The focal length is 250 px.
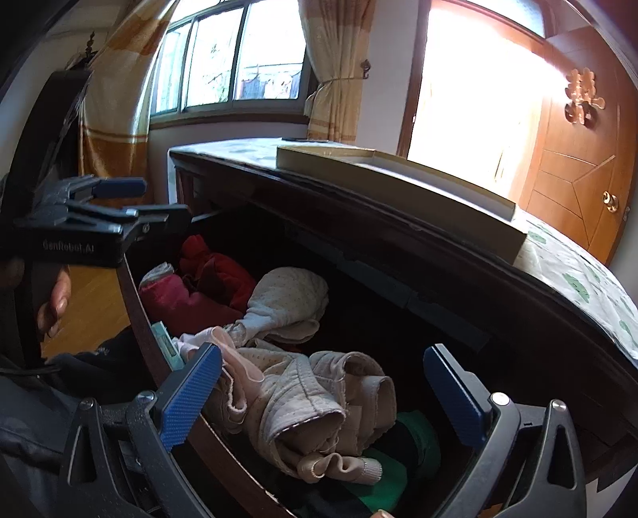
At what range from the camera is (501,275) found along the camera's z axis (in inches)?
5.73

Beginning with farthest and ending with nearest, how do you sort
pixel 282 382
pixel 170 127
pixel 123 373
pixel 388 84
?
pixel 170 127 → pixel 388 84 → pixel 123 373 → pixel 282 382

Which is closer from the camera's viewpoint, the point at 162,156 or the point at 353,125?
the point at 353,125

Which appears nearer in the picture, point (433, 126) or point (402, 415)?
point (402, 415)

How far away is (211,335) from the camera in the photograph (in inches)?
5.58

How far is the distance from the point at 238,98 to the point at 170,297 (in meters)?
1.568

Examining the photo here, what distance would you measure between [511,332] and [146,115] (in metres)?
2.079

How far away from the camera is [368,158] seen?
0.418 metres

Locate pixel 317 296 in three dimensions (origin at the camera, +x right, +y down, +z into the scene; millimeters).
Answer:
(-6, 24, 263)

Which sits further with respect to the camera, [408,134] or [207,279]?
[408,134]

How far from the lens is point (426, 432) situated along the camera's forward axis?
14.2cm

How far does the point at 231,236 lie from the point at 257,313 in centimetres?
17.9

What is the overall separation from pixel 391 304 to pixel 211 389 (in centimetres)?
27.3

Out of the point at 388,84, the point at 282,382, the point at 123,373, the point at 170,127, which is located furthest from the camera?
the point at 170,127

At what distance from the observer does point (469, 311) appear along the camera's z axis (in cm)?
17.0

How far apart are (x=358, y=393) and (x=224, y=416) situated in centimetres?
8.4

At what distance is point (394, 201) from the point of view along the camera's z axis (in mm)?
197

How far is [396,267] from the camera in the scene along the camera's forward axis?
202 millimetres

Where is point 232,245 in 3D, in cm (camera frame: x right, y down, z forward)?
(-13.4, -4.4, 34.6)

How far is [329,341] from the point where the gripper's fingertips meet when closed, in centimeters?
13.2

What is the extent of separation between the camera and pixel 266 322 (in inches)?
7.88

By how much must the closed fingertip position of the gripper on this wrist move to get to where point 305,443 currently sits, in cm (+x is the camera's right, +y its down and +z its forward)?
(-1.1, 6.0, -1.3)

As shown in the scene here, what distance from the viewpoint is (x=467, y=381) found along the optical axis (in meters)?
0.073

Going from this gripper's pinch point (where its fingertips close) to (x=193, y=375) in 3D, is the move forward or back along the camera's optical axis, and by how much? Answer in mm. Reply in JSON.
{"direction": "back", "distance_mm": 51}

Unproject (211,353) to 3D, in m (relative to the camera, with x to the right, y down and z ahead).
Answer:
(-0.048, 0.034, 0.095)

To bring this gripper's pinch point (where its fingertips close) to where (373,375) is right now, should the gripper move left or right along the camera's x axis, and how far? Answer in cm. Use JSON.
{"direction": "right", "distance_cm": 3.0}
